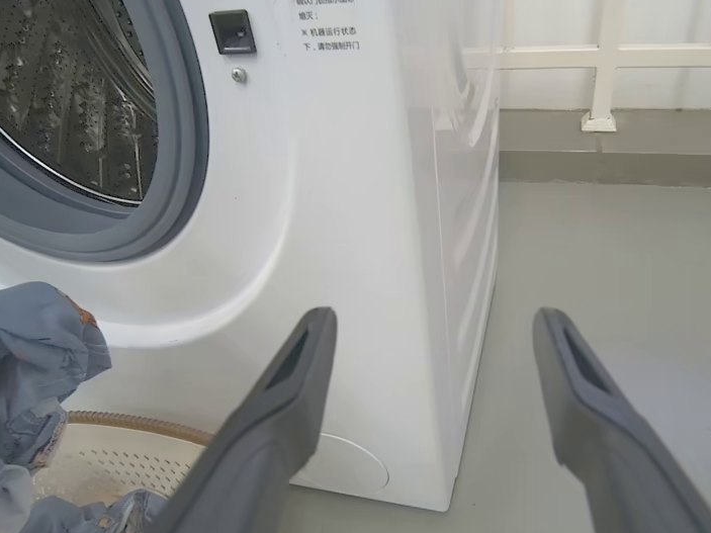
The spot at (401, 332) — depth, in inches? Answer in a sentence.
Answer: Measured from the camera, the spot at (401, 332) is 13.2 inches away.
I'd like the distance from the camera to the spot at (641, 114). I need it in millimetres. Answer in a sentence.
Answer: The z-distance from the camera to the spot at (641, 114) is 1043 millimetres.
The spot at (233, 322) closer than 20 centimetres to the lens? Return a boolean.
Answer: False
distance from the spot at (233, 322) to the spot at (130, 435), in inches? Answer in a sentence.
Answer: The straight-line distance between the spot at (233, 322) and the spot at (130, 435) is 8.0 inches.
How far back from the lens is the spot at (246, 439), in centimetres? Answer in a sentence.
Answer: The spot at (246, 439) lies at roughly 7.3 centimetres from the camera.
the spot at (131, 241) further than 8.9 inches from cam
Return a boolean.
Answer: True
